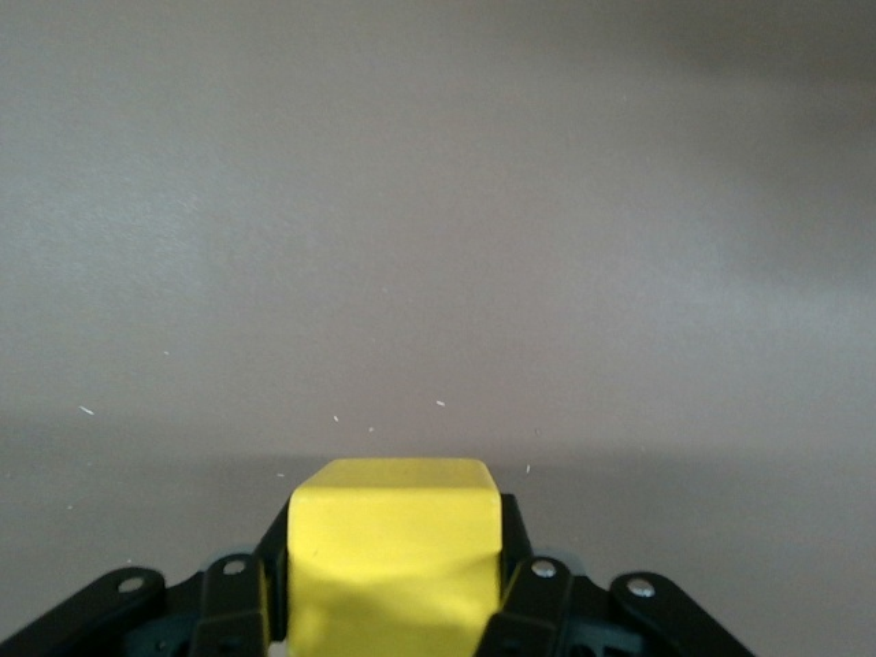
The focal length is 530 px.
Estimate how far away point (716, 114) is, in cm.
25.0
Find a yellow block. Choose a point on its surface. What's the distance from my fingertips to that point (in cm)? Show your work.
Where the fingertips would meet: pixel (406, 523), depth ≈ 16.4 cm
Yellow block: pixel (397, 537), depth ≈ 11.7 cm
Forward = object depth − fingertip depth = 11.7 − 16.4 = -4.7 cm
Right of the fingertips ≈ 0.1 cm
Down from the fingertips ≈ -1.4 cm
Distance = √(forward² + right² + down²) = √((-4.7)² + 0.1² + (-1.4)²) = 4.9 cm
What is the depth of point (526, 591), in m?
0.11
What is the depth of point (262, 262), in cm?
23.6
